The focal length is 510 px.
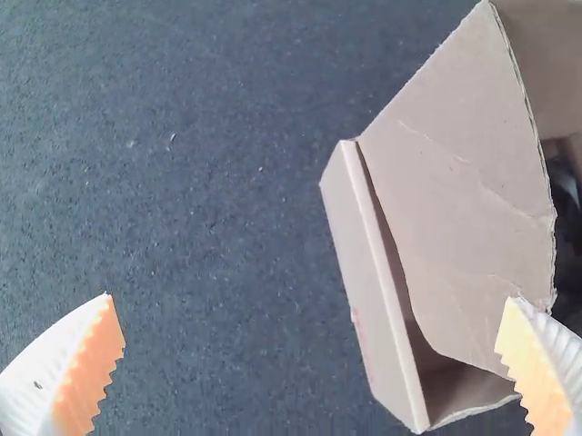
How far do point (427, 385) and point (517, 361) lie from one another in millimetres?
79

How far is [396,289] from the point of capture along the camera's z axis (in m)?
0.193

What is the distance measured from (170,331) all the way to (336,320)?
0.094m

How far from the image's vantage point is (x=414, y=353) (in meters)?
0.188

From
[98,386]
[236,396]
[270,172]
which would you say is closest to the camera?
[98,386]

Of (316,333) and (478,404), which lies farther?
(316,333)

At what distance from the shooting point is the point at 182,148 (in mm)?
282

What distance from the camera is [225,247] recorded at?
0.276 m

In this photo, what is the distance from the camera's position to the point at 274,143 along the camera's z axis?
11.37 inches

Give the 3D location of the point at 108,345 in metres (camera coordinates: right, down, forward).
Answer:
(-0.053, 0.031, 0.118)

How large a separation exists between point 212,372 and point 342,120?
0.166 meters

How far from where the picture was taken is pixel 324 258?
282mm

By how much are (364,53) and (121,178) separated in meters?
0.170

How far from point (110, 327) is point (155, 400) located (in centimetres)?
16.0

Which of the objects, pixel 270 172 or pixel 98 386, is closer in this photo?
pixel 98 386

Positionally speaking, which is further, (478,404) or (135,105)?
(135,105)

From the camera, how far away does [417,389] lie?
18.6cm

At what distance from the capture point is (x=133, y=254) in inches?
10.61

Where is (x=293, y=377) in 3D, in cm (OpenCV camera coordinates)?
(-1.1, 8.4, 27.0)

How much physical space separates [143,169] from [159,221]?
3.3 cm

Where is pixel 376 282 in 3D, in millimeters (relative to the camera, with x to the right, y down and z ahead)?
(25, 22, 198)

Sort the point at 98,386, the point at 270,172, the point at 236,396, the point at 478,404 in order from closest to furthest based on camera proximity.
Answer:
the point at 98,386
the point at 478,404
the point at 236,396
the point at 270,172

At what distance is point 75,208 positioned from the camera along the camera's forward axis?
0.269 meters
